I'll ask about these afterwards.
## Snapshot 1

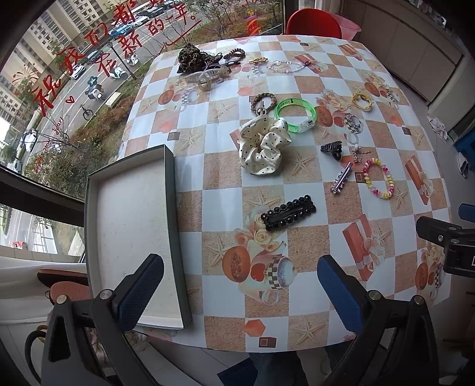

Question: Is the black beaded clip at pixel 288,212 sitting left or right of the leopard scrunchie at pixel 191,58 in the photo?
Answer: right

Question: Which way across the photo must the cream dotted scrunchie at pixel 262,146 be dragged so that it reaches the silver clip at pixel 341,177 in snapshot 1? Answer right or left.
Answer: right

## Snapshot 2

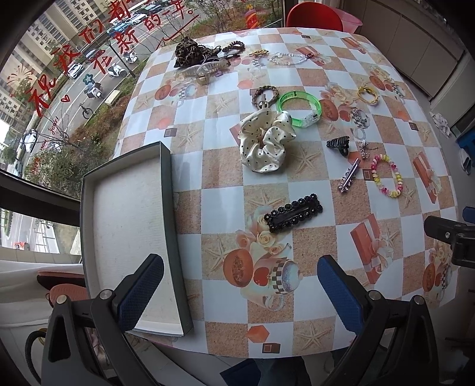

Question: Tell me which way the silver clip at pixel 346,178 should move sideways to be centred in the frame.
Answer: left

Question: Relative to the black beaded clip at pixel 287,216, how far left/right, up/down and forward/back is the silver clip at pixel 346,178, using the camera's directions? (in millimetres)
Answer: right: 94 millimetres, then up: 54 millimetres, then back: 5 millimetres

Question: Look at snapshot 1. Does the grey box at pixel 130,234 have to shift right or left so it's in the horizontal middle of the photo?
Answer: right

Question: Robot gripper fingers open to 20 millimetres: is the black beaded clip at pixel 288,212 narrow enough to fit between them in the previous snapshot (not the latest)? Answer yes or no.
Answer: no

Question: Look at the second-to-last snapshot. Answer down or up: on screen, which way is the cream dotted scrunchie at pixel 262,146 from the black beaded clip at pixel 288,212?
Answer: up

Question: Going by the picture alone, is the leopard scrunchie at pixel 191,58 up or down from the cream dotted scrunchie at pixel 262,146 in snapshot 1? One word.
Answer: up

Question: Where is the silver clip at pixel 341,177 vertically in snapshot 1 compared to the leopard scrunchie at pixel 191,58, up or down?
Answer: down

